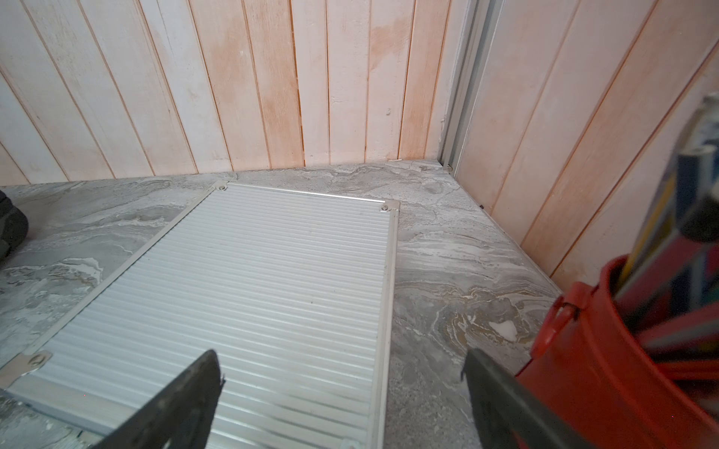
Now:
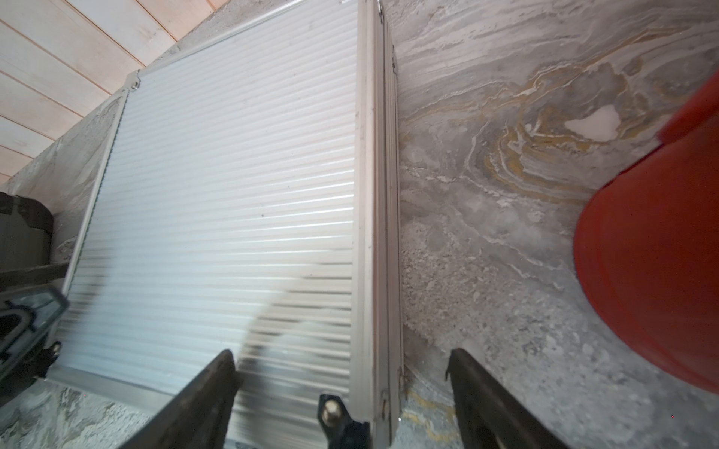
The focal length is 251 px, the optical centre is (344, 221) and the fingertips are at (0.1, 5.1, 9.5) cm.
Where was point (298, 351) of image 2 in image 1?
[313, 401]
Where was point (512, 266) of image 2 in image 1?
[461, 410]
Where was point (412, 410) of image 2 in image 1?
out of view
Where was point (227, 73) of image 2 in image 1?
[301, 211]
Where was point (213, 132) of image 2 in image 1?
[281, 239]
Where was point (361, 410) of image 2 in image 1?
out of view
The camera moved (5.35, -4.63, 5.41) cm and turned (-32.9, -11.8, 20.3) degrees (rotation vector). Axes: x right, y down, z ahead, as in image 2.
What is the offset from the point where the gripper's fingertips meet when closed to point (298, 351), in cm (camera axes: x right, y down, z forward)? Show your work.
Same point in image 1: (313, 401)
Lens distortion: small
With the camera's turn undone = (313, 401) rotated by (32.9, 11.8, -20.3) degrees = (396, 227)
Parallax in y = 227 - 351 = -124 px
Pixels from centre = 227 - 221 = 6 px
Depth = (focal length * move down - pixels from centre * move ahead) / parallax = (251 * (-4.63) - 6 * 5.41) / (-124) = (-1162.13 - 32.46) / (-124) = -1194.59 / (-124) = 9.6 cm
Right of the camera ~ -1.8 cm
Down from the camera ~ 4.6 cm
From the fingertips = (right, down, depth) - fingertips = (-1.8, 4.6, 9.6) - (0.1, 5.1, 9.5) = (-1.9, -0.5, 0.1) cm
Would closing now pinch that exact spot? yes
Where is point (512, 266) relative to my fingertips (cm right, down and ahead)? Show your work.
Same point in image 1: (461, 410)
Lens distortion: small, but non-square pixels can throw off triangulation
Depth by eye ~ 13.0 cm
Right of the camera = (x - centre x) * depth / focal length = (512 - 344) * 13.0 / 251 = 8.7 cm
Down from the camera = (y - centre y) * depth / focal length = (266 - 221) * 13.0 / 251 = 2.3 cm
From the fingertips = (right, down, depth) - fingertips = (8.7, 2.3, 13.0) - (0.1, 5.1, 9.5) = (8.6, -2.8, 3.5) cm
Would closing now pinch that exact spot? no
